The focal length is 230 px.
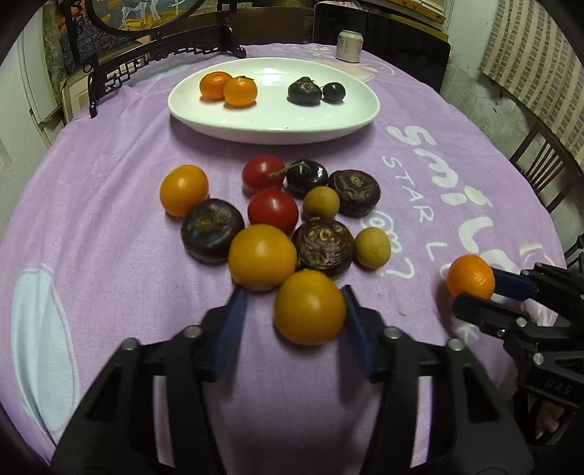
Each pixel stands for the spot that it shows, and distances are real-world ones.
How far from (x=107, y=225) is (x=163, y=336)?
0.342ft

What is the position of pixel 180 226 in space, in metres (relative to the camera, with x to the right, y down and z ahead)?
(-0.079, -0.004, 0.146)

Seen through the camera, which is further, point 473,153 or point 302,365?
point 473,153

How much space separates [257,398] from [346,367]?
0.050 meters

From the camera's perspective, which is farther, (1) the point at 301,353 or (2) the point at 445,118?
(2) the point at 445,118

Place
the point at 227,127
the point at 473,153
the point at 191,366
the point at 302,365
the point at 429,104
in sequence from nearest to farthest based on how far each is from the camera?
the point at 191,366 → the point at 302,365 → the point at 227,127 → the point at 473,153 → the point at 429,104

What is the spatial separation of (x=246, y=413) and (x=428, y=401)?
4.21 inches

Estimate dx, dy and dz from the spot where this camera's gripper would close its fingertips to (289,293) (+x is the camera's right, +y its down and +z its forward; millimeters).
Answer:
(0, -7, -30)

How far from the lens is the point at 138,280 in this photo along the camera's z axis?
120mm

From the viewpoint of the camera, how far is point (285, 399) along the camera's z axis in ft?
0.304

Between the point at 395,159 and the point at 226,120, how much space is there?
0.185 meters

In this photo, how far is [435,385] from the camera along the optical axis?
55 mm

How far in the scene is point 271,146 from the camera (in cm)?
20.1

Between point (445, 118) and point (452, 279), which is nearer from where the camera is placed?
point (452, 279)

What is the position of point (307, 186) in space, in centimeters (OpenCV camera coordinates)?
(1.1, -3.2, 15.3)

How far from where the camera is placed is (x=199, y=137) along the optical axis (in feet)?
0.678

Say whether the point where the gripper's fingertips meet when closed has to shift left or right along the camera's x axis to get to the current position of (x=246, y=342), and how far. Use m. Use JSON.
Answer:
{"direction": "left", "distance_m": 0.024}

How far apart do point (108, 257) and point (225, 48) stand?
0.587m

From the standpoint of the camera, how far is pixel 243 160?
7.43 inches

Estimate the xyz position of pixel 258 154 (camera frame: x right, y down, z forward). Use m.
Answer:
(-0.030, -0.071, 0.194)

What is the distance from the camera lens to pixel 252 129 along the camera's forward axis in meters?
0.156

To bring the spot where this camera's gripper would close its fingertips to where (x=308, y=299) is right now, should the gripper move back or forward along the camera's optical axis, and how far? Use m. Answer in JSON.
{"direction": "back", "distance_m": 0.035}

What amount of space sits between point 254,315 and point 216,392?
0.050 meters

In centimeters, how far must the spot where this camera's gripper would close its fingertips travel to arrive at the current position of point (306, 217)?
5.0

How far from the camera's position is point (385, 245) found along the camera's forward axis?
129mm

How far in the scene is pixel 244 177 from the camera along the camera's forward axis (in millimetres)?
154

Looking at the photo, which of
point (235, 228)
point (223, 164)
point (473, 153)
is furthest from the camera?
point (473, 153)
